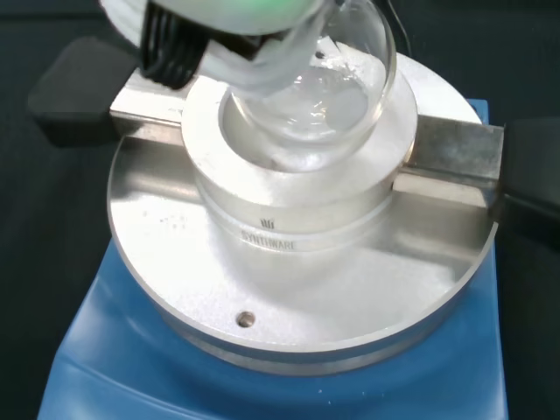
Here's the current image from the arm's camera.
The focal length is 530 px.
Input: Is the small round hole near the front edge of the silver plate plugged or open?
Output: The small hole looks open, with nothing plugging it.
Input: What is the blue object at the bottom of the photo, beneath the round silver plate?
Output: The base of a lab device
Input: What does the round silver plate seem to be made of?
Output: Metal, likely aluminum
Input: The surface at [361, 367] — depth in metres? Leave out the unit.
Output: 0.186
